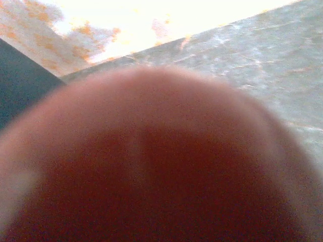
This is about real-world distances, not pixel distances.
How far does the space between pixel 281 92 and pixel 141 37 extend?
30.5 centimetres

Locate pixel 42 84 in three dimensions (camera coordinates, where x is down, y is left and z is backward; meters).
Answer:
(-0.064, 0.226, -0.364)

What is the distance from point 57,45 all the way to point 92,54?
0.292 ft

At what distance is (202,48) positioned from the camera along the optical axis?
0.359 m

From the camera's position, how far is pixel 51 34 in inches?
18.60

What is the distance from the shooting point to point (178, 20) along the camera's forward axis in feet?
1.254

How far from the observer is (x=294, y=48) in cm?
27.3

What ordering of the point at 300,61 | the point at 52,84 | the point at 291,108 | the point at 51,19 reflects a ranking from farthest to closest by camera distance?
the point at 51,19
the point at 52,84
the point at 300,61
the point at 291,108

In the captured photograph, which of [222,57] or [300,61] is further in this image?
[222,57]

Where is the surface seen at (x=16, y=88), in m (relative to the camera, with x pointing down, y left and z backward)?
(-0.051, 0.239, -0.318)

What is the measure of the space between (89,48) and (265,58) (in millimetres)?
402

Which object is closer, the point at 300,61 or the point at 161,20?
the point at 300,61

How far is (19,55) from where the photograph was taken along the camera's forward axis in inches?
13.81

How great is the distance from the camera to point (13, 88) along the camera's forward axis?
0.314 metres

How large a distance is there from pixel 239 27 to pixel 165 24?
14.3 centimetres

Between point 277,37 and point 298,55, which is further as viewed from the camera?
point 277,37

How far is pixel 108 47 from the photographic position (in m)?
0.477

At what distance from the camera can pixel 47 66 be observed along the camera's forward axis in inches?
23.17

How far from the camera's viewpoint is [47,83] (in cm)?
37.7

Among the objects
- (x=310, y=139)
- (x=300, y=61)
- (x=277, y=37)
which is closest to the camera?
(x=310, y=139)

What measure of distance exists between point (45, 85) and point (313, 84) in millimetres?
428

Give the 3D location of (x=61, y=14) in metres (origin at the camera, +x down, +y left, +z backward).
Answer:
(-0.224, 0.218, -0.418)

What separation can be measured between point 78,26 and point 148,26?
0.537ft
